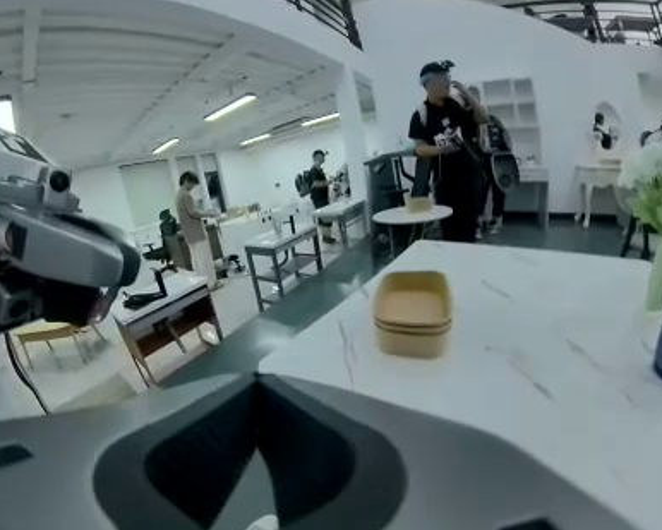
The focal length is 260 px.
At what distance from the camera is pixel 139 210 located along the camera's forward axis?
14.011ft

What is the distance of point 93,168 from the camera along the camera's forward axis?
11.503ft

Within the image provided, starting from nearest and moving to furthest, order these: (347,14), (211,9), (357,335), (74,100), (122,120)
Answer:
(357,335), (211,9), (74,100), (122,120), (347,14)

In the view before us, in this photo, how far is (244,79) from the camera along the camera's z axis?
10.005 ft

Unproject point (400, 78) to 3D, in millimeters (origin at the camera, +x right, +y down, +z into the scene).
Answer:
(1142, -2663, 3316)

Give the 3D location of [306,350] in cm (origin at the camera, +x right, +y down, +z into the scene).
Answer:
(-3.7, 14.1, 41.6)

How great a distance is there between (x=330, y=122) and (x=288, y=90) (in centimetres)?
123.1

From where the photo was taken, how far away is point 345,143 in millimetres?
3360

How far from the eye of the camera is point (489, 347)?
37.9 cm

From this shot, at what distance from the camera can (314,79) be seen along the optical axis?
11.622 feet

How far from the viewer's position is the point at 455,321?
0.455m

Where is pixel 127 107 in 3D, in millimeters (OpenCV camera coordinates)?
(-2728, -2241, 2489)

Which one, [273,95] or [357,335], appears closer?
[357,335]

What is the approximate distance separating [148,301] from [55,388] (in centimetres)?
149.1

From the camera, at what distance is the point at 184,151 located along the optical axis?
178.60 inches

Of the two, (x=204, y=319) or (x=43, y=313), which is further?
(x=204, y=319)

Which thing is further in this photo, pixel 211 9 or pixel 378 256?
pixel 378 256

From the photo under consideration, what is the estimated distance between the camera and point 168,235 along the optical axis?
136.03 inches

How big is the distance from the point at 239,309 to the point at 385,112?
345.3 cm

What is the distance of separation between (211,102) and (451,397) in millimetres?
4702

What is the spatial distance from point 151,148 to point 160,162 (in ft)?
1.761

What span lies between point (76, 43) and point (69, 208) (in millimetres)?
2631

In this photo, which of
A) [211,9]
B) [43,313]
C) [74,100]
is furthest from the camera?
[74,100]
